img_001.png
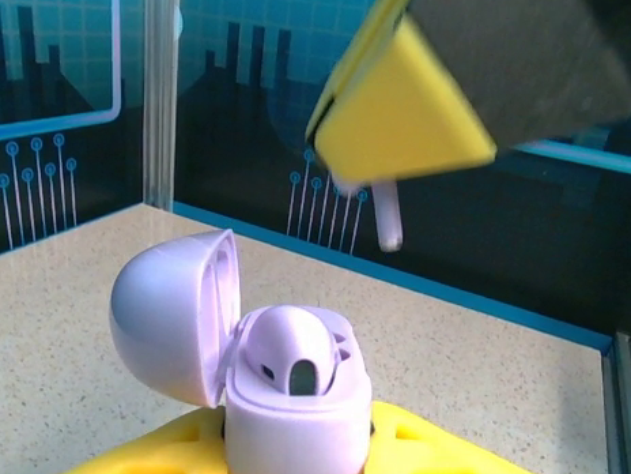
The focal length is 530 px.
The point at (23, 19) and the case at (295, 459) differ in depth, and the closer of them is the case at (295, 459).
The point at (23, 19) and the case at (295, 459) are 73 cm apart.
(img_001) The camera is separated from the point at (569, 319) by 71 cm.
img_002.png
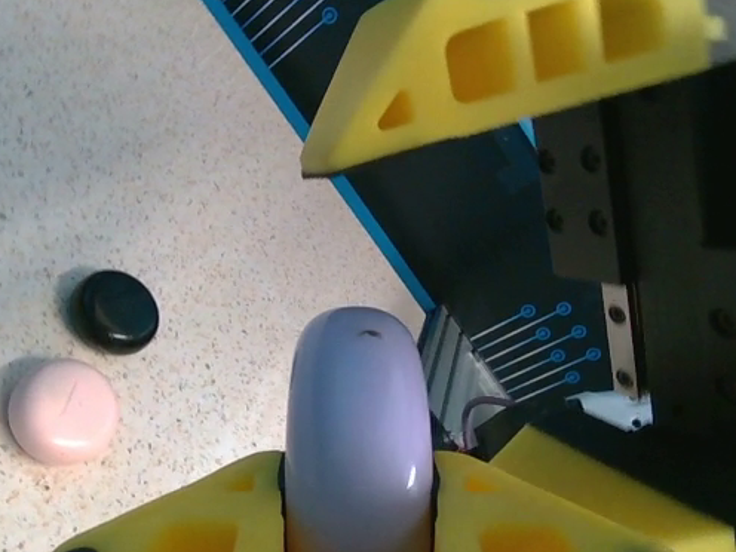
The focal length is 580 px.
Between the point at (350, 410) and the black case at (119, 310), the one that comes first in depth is the point at (350, 410).
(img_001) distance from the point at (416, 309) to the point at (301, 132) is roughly 31 cm
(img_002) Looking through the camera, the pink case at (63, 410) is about 25 cm away.
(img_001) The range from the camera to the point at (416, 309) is 67 cm.
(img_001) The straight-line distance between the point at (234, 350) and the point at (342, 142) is 7 cm.
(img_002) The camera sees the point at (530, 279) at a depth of 72 cm.
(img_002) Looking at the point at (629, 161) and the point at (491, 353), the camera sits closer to the point at (629, 161).
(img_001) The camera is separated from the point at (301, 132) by 80 cm.
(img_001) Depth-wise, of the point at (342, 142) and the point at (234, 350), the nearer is the point at (234, 350).
